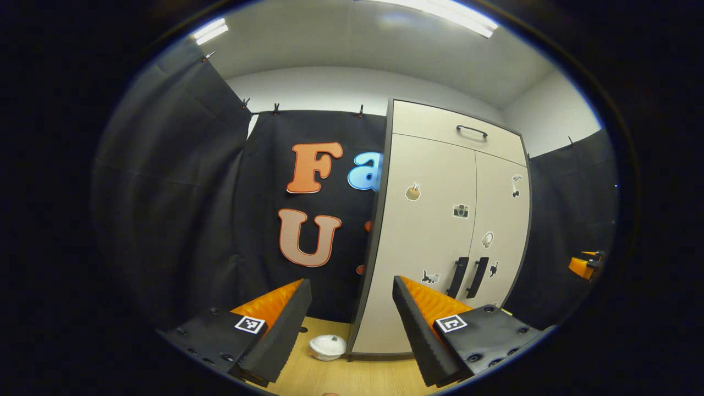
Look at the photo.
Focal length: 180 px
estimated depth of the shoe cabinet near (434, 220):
33.3 centimetres
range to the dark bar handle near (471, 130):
35.3 centimetres
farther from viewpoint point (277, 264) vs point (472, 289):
point (277, 264)
